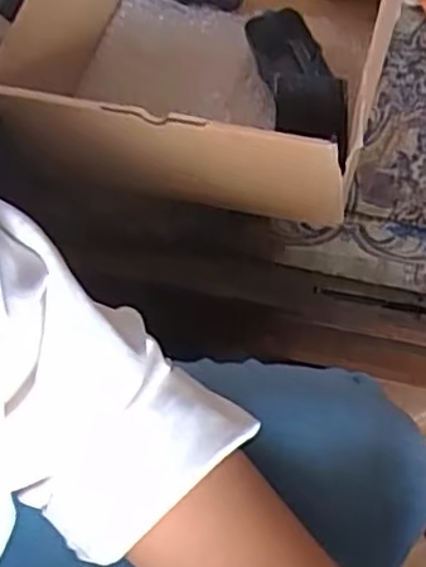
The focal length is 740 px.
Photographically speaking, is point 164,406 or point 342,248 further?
point 342,248

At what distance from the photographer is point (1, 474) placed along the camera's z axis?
31.0 centimetres

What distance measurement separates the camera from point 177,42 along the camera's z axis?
0.680 metres

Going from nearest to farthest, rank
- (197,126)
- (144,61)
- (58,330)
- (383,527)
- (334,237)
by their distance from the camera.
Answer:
(58,330) → (383,527) → (197,126) → (334,237) → (144,61)

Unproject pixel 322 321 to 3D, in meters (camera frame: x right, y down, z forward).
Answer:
(0.090, 0.032, 0.604)

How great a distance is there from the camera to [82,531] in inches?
13.40

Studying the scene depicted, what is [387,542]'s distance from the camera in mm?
354

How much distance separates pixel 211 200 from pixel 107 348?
297 millimetres

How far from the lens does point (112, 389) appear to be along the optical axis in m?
0.308

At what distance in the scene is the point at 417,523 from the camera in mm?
362

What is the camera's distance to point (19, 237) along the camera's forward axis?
0.304 meters

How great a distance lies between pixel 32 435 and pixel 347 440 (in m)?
0.147

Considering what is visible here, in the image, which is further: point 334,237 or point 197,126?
point 334,237

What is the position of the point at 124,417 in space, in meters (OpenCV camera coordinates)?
(-0.037, 0.058, 0.318)

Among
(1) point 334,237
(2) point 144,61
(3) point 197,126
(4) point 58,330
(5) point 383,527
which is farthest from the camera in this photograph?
(2) point 144,61

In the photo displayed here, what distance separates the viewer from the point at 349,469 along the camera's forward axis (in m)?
0.347

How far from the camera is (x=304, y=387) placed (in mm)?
388

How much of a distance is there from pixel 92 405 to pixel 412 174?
1.251 ft

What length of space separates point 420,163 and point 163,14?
10.73 inches

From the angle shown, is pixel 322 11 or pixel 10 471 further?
pixel 322 11

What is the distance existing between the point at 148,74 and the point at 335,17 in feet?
0.585

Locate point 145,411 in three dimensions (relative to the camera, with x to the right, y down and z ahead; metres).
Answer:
(-0.029, 0.056, 0.324)

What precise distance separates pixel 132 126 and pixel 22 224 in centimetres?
25.1
